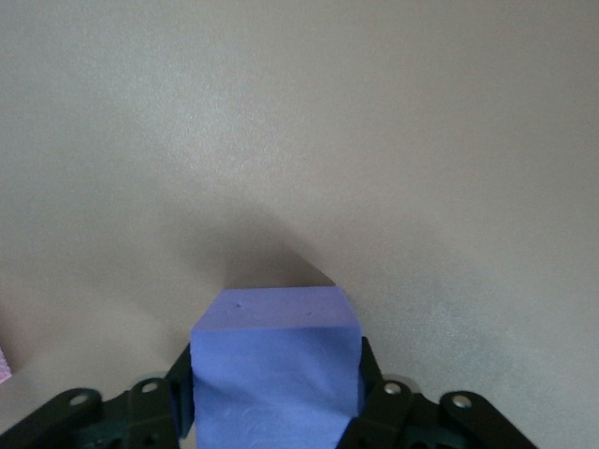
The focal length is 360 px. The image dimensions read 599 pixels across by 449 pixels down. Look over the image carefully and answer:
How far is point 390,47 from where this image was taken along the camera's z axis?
0.18 m

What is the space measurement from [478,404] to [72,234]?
187mm

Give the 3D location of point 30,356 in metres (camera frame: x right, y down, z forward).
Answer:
(-0.138, 0.065, 0.183)

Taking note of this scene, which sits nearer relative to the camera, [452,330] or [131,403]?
[131,403]

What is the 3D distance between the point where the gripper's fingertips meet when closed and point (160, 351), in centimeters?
6.6

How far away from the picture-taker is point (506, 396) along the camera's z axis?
196 mm

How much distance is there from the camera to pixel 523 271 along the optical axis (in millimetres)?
191

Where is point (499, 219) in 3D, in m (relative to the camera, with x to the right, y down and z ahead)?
(0.102, -0.005, 0.188)

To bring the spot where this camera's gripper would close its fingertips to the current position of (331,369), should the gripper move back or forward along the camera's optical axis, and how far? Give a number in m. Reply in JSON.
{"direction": "back", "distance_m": 0.034}

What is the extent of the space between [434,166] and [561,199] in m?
0.07

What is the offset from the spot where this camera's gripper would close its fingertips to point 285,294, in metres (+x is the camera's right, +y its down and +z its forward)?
(0.003, -0.031, 0.008)

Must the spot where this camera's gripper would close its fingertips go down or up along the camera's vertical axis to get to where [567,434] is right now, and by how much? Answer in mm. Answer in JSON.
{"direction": "down", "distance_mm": 52}

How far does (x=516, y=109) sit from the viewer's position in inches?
7.21

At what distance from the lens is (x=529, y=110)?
0.18 meters

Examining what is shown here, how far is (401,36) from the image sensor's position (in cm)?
17.8

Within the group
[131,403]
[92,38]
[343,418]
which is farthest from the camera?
[92,38]

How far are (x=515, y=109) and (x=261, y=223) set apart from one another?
5.56 inches

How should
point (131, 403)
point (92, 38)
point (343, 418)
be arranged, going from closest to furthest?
point (131, 403), point (343, 418), point (92, 38)

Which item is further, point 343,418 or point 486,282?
point 486,282

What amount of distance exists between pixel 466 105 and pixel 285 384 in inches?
6.18

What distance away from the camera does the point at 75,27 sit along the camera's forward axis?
0.17 metres

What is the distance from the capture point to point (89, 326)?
0.18 meters

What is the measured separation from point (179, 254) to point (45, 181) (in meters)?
0.07

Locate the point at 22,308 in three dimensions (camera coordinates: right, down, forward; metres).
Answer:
(-0.140, 0.040, 0.180)

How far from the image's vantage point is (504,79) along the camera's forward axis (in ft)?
0.60

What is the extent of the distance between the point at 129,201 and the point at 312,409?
0.13 meters
